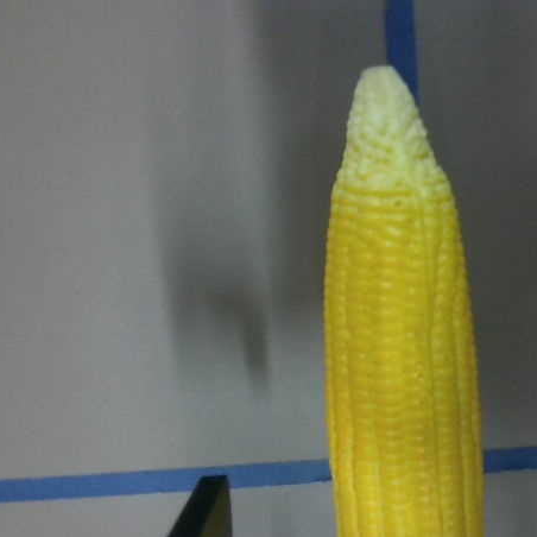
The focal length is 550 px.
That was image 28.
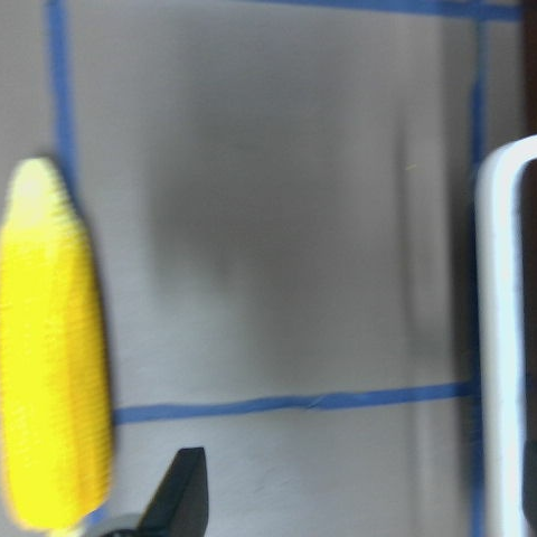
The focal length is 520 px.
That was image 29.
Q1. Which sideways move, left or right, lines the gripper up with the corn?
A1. left

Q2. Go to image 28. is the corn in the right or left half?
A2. right

